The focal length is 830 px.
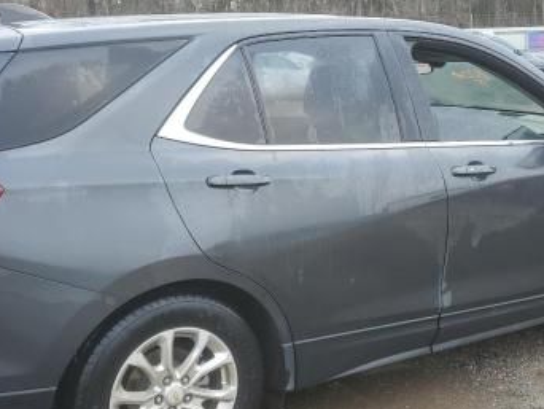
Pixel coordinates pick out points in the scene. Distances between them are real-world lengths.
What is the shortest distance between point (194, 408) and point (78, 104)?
117cm

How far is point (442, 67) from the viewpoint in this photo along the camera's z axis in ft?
12.8

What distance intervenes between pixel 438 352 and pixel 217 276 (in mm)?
1471

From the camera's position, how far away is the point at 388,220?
11.1 ft

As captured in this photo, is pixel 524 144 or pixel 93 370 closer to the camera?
pixel 93 370

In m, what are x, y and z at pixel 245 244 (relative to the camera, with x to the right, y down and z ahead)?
(-0.10, 0.14, 3.02)

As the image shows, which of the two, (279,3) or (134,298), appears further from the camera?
(279,3)

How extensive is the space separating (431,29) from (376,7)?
4342 centimetres

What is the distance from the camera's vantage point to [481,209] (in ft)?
11.9

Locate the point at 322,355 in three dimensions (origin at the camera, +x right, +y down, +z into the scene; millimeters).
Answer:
(201, 607, 3324)

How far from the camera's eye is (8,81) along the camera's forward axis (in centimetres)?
276

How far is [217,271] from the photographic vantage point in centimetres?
296

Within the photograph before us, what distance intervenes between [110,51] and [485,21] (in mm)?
45576

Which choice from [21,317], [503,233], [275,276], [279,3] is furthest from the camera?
[279,3]

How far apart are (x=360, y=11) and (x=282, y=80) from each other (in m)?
45.1

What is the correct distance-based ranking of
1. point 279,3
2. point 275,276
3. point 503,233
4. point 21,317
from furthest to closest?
point 279,3 → point 503,233 → point 275,276 → point 21,317

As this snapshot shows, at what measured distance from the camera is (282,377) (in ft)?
10.7

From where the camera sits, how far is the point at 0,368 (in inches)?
104

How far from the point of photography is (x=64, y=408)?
2.86 m

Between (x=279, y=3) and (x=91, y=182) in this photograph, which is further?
(x=279, y=3)

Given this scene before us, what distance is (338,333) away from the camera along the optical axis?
3.34m

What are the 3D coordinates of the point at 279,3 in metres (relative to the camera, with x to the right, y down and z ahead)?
(0.39, -10.92, 46.05)

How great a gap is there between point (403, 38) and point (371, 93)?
1.06 ft
